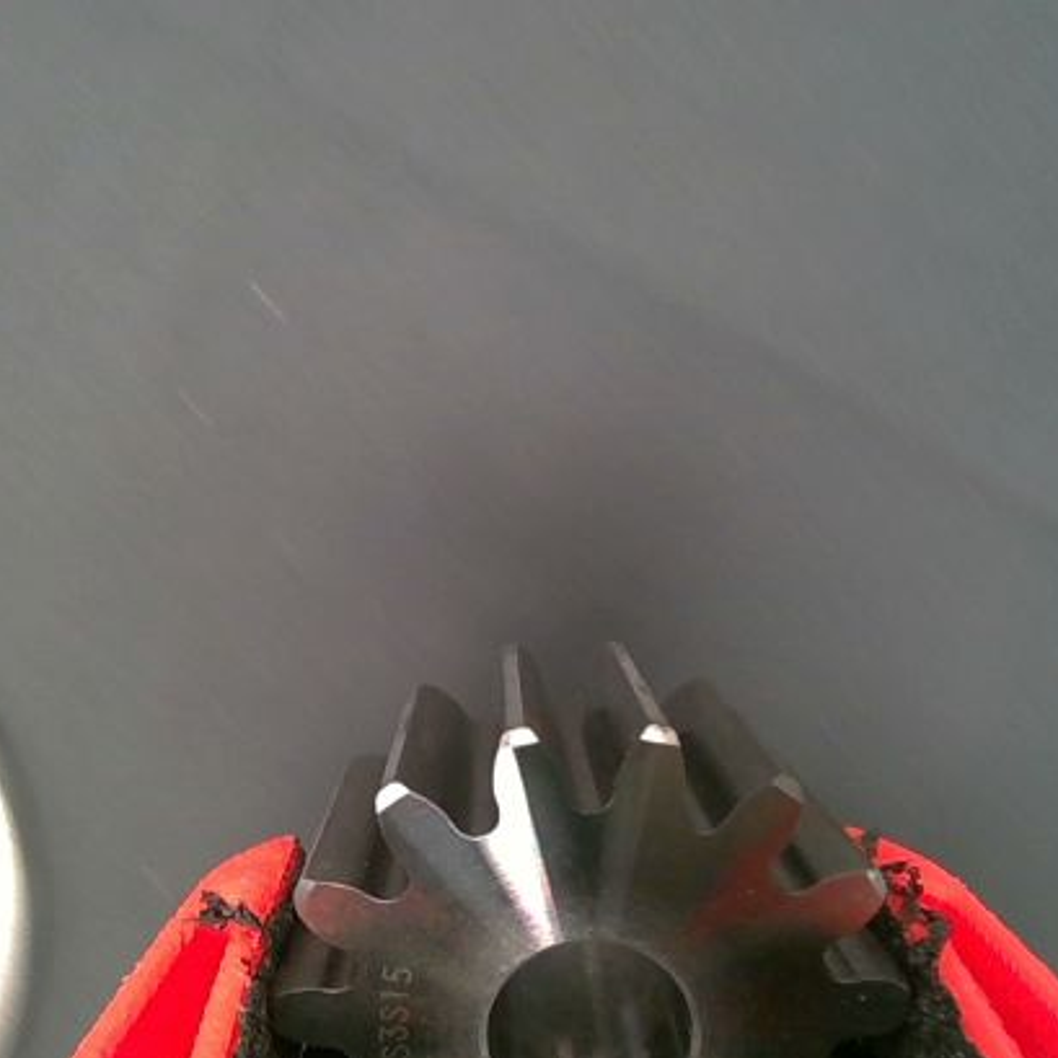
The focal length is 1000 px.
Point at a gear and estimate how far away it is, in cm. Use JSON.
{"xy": [585, 971], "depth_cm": 7.6}
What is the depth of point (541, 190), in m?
0.15
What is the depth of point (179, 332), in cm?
14.9
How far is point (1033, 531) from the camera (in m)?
0.17
